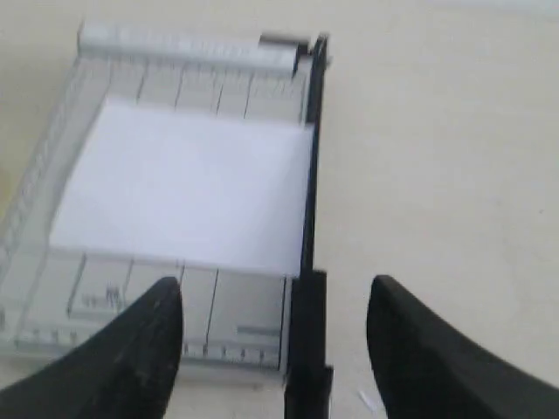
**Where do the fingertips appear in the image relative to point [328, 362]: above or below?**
above

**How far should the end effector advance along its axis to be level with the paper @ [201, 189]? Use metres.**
~0.168 metres

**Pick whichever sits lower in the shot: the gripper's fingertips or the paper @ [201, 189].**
the gripper's fingertips

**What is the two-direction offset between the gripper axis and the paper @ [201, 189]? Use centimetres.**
left 4.9 centimetres, then down 2.8 centimetres

